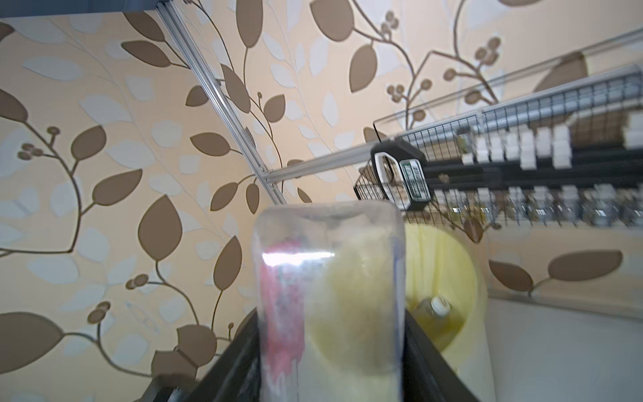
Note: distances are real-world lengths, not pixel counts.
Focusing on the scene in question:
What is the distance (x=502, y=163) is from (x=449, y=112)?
0.608ft

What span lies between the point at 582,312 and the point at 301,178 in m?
0.69

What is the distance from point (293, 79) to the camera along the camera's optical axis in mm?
550

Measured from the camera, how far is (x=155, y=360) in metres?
0.56

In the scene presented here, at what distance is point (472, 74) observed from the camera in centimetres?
37.1

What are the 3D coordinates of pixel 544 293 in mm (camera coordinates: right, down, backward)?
(471, 195, -487)

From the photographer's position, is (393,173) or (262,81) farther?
(262,81)

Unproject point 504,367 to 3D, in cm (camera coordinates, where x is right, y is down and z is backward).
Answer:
(33.6, 30.1, -42.5)

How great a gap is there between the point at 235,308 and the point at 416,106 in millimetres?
744

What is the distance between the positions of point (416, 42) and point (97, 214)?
73.6 cm

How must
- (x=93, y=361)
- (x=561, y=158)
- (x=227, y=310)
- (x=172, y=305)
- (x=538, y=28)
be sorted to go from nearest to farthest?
(x=561, y=158)
(x=538, y=28)
(x=93, y=361)
(x=172, y=305)
(x=227, y=310)

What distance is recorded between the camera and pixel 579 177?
0.770 feet

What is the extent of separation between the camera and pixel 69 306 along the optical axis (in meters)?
0.46

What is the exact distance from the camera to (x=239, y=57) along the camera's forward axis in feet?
1.97

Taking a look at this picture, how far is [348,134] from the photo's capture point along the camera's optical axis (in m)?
0.55

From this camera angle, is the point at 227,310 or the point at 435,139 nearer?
the point at 435,139

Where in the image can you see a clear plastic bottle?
[330,260]

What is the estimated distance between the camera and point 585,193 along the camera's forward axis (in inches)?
9.55
